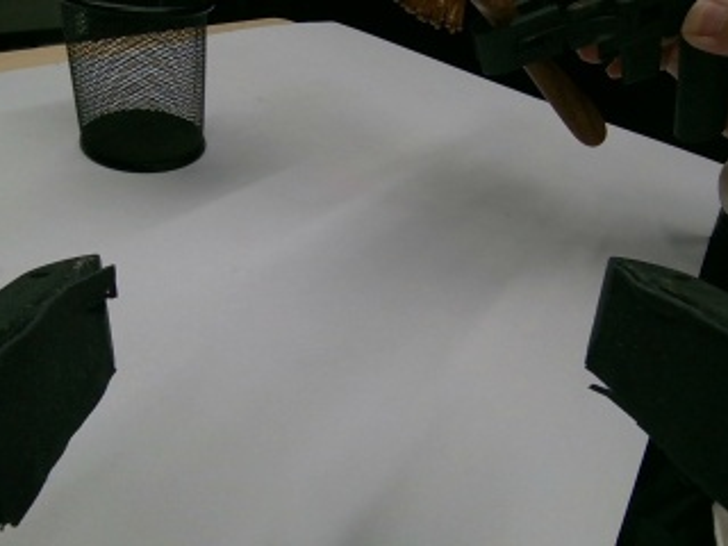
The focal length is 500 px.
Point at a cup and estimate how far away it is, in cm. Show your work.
Location: (135, 39)
Edges: (73, 86), (203, 86)
Span in pixels = 203 - 73 = 130 px
Physical span ≈ 7.6 cm
Distance from the camera = focal length × physical span / span in pixels = 500 × 7.6 / 130 = 29.2 cm
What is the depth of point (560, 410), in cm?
22.5
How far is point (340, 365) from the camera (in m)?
0.22
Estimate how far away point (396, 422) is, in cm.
20.6
